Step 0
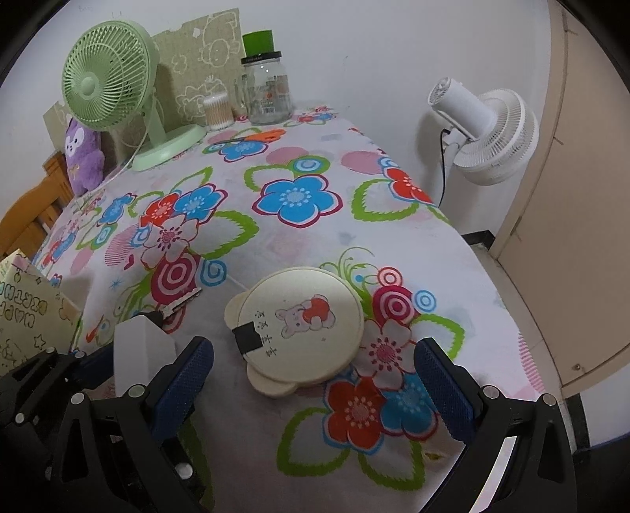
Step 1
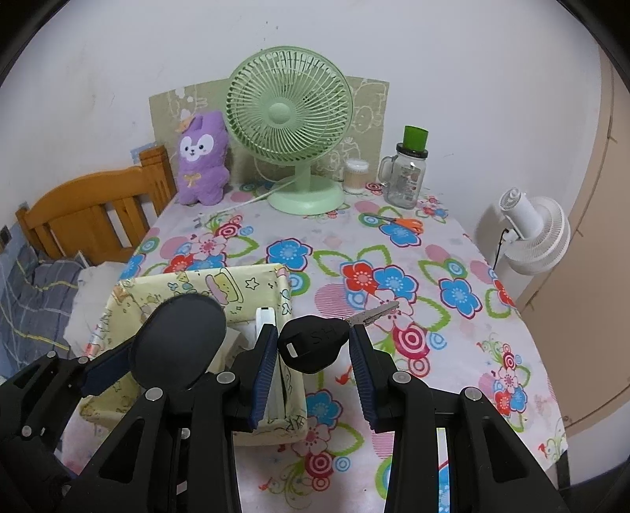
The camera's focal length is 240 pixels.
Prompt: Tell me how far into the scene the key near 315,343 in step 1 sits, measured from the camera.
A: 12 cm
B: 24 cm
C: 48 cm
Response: A: 12 cm

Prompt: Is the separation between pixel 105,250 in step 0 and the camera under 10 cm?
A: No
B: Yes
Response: A: No

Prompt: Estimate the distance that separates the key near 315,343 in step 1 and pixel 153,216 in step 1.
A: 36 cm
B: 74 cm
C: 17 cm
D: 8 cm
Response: B: 74 cm

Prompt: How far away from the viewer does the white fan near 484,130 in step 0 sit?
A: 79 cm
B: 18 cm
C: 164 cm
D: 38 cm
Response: D: 38 cm

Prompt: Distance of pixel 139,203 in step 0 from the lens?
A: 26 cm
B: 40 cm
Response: A: 26 cm

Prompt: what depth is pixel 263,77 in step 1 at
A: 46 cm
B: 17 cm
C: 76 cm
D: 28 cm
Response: D: 28 cm

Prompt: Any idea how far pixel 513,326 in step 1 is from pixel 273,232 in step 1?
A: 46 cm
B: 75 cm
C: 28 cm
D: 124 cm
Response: A: 46 cm

